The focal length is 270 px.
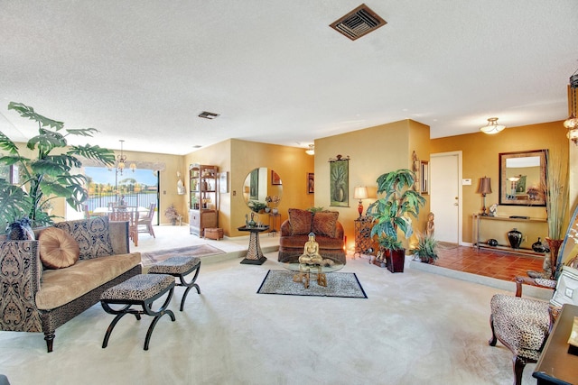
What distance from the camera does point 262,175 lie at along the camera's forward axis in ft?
24.1

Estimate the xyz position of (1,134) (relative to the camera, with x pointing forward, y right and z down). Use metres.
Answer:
(2.77, -2.98, -0.60)

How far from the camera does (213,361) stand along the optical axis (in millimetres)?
2084

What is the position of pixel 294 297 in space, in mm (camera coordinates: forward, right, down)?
(3340, 73, 1311)

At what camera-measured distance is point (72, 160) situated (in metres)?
3.17

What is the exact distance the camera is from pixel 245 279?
13.3 feet

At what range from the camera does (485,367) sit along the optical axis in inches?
80.0

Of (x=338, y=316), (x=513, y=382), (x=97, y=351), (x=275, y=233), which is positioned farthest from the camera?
(x=275, y=233)

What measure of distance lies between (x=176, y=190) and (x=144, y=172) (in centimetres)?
119

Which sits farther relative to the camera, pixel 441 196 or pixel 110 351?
pixel 441 196

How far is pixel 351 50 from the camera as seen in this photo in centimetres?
246

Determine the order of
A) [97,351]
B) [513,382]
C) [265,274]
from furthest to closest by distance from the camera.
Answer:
[265,274]
[97,351]
[513,382]

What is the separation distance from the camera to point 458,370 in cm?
200

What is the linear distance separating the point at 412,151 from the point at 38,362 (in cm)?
544

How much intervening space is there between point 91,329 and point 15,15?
271 centimetres

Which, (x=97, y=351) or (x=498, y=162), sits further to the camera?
(x=498, y=162)

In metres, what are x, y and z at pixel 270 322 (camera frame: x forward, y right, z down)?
(2.70, -0.19, 1.32)

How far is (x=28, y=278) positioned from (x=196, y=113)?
10.2 feet

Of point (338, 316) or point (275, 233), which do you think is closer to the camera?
point (338, 316)

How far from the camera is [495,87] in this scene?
11.0ft

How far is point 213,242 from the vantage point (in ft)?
20.9

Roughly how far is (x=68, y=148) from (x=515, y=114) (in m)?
10.8

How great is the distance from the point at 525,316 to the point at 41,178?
475 centimetres
